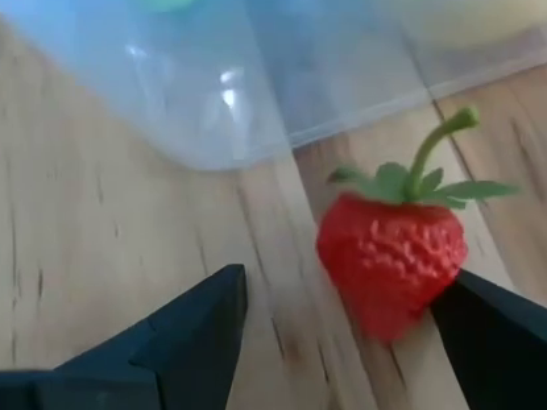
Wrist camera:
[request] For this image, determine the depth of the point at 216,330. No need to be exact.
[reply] Roughly 8cm.
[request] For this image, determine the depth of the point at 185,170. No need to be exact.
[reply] Roughly 12cm.
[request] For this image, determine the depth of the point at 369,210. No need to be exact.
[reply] Roughly 9cm.
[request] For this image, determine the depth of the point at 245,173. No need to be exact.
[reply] Roughly 12cm.
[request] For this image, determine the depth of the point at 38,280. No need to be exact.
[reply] Roughly 12cm.
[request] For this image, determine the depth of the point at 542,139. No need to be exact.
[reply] Roughly 12cm.
